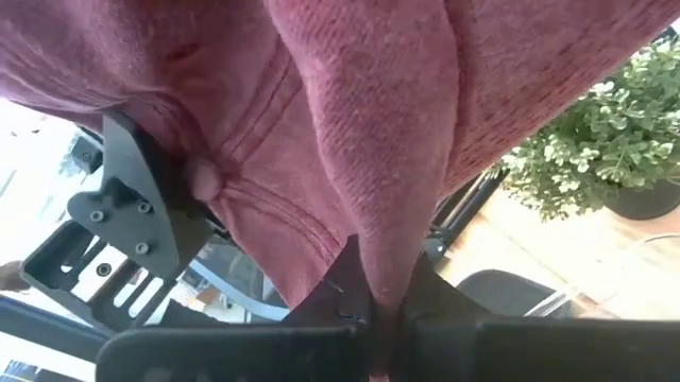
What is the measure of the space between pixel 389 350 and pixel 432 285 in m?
0.02

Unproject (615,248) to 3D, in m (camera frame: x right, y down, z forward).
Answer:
(0.300, 0.059, 0.367)

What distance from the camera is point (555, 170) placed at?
10.94 inches

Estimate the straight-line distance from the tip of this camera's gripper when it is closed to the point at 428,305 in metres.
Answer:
0.05

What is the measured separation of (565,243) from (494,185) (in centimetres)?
17.2

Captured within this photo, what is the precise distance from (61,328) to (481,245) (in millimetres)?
628

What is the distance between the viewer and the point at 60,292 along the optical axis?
0.503 ft

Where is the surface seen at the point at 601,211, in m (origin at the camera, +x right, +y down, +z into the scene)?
(0.311, 0.021, 0.400)

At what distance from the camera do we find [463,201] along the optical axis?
0.59 m

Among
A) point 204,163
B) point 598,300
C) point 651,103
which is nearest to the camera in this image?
point 204,163

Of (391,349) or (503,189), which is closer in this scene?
(391,349)

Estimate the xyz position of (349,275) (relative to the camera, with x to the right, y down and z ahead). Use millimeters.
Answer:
(3, 18, 76)

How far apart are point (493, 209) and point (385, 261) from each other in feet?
1.71

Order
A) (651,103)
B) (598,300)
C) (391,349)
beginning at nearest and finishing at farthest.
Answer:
(391,349), (651,103), (598,300)

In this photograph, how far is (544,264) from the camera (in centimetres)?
42.3

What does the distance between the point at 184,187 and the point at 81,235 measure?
67 millimetres

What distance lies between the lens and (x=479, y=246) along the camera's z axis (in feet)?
1.72

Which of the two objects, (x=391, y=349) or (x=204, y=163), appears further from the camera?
(x=204, y=163)

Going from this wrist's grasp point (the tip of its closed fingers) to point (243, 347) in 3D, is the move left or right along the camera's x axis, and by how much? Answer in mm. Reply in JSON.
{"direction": "left", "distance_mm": 20}

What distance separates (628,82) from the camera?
0.25 metres

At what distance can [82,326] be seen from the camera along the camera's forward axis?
50.7 cm

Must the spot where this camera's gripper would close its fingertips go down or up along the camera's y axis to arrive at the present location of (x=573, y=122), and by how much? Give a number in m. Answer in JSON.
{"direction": "up", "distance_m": 0.075}

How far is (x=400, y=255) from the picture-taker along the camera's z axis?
0.261ft

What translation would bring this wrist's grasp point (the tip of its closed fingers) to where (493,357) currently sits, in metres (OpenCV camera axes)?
(0.007, 0.000, -0.071)

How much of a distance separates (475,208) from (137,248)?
1.730 feet

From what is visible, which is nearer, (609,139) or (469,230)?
(609,139)

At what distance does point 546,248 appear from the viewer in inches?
16.99
